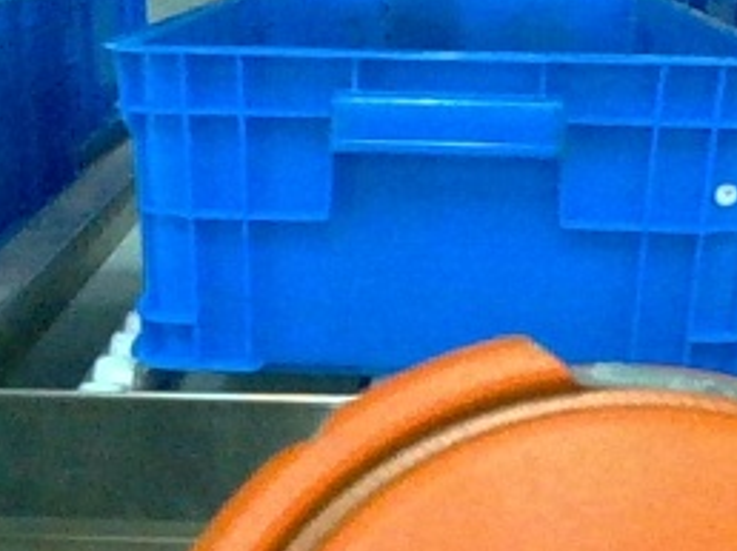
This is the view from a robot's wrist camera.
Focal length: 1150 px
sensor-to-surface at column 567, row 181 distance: 54 cm
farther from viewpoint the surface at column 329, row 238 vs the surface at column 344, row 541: the surface at column 329, row 238
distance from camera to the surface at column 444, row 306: 57 cm
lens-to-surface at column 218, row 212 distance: 55 cm
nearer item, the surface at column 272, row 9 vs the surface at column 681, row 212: the surface at column 681, row 212
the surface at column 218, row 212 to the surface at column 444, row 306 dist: 12 cm
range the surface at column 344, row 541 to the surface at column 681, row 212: 48 cm
